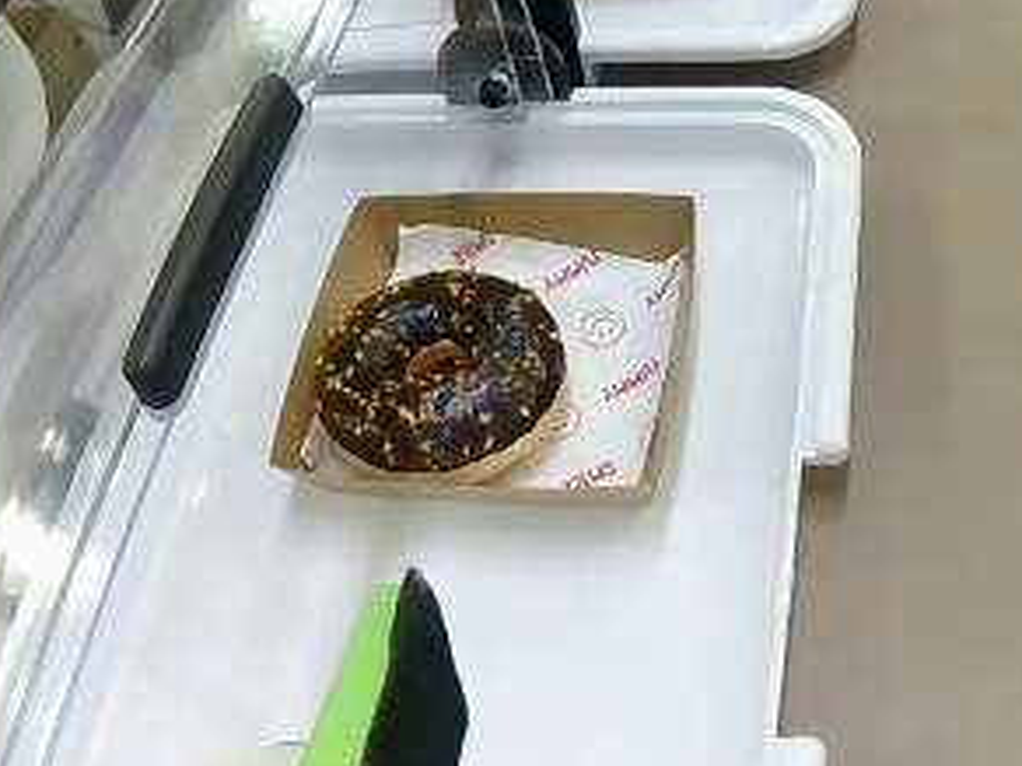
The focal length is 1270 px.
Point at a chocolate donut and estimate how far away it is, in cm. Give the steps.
Position in the image: (442, 372)
Edges: (321, 362), (561, 384)
Size in pixels = sqrt((561 - 321)^2 + (384 - 362)^2) = 241 px
Real size: about 9.0 cm
Depth = focal length * real size / size in pixels = 1270 * 9.0 / 241 = 47.4 cm
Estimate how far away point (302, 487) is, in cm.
45.6
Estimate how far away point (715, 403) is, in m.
0.461
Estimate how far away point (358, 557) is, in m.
0.435
